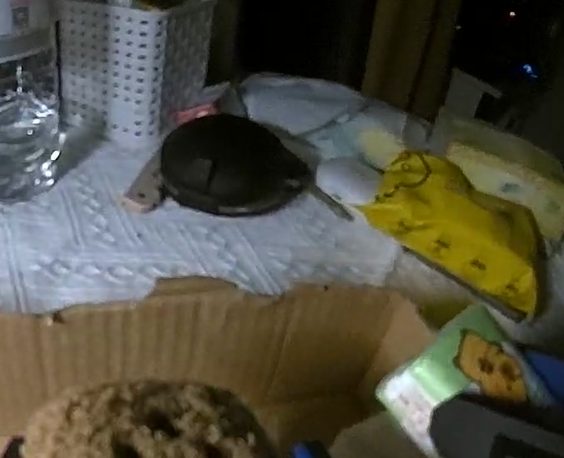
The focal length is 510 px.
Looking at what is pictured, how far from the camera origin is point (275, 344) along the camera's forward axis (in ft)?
0.671

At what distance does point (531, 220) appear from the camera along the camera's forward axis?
14.18 inches

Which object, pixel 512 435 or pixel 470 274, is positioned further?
pixel 470 274

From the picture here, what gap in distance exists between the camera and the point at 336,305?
0.676 feet

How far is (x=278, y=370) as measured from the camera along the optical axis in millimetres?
214

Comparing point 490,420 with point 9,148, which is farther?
point 9,148

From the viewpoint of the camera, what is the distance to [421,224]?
0.322m

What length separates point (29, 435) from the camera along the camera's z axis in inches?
3.56

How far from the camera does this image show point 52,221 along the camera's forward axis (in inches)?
11.75

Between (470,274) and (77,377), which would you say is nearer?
(77,377)

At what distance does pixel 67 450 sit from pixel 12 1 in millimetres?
244

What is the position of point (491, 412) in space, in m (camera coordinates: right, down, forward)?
(0.055, 0.042, 0.116)

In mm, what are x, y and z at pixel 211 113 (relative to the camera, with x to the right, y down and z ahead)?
(-50, -89, 382)

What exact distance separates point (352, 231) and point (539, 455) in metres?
0.266

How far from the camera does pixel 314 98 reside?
0.444 meters

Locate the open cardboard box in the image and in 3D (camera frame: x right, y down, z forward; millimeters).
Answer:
[167, 334], at (-42, 38, 180)

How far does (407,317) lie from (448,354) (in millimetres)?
78

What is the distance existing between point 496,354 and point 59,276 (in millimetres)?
224
